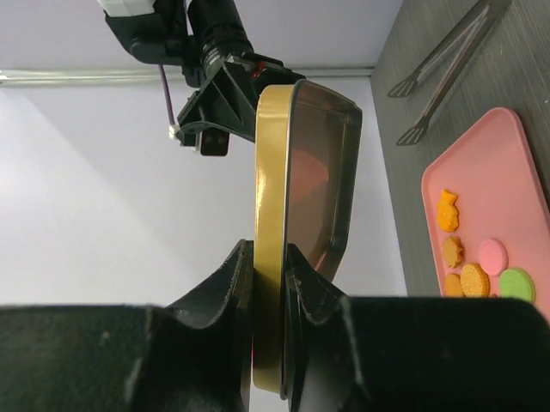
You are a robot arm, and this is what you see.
- Is the pink tray at <487, 167> left or right of the gripper, and by how much in centimeters?
= 26.5 right
- Depth of the pink tray at <487, 167> from the viewer in centimeters? Leave out the unit.
= 40.9
